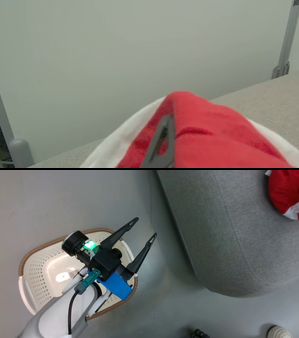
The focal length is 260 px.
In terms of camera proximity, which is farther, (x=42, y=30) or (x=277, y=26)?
(x=277, y=26)

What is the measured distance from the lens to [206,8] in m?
0.768

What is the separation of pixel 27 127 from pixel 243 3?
0.728 meters

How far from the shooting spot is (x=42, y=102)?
0.606 meters

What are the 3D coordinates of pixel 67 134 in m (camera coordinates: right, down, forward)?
(-0.207, 0.131, 0.672)

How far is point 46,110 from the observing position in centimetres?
61.9

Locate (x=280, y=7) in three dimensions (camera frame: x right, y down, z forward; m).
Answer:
(0.499, -0.295, 0.958)

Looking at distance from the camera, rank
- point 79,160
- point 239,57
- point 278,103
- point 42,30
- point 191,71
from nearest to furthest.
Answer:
1. point 79,160
2. point 278,103
3. point 42,30
4. point 191,71
5. point 239,57

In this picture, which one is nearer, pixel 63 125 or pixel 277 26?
pixel 63 125

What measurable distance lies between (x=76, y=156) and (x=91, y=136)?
343mm

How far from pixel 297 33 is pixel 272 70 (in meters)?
0.194

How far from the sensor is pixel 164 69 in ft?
2.508

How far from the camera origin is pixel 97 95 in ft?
2.217

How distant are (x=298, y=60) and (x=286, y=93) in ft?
2.459

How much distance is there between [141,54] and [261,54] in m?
0.560

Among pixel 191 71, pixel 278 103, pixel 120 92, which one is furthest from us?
pixel 191 71

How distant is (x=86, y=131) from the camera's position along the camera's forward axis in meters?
0.697

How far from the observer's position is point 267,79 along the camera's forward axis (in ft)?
3.615

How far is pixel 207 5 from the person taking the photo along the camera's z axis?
76.6 cm

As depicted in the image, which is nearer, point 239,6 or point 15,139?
point 15,139

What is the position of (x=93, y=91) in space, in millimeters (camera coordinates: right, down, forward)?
(-139, 21, 669)

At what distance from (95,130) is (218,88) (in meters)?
0.472

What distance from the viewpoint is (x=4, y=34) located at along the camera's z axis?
1.715ft
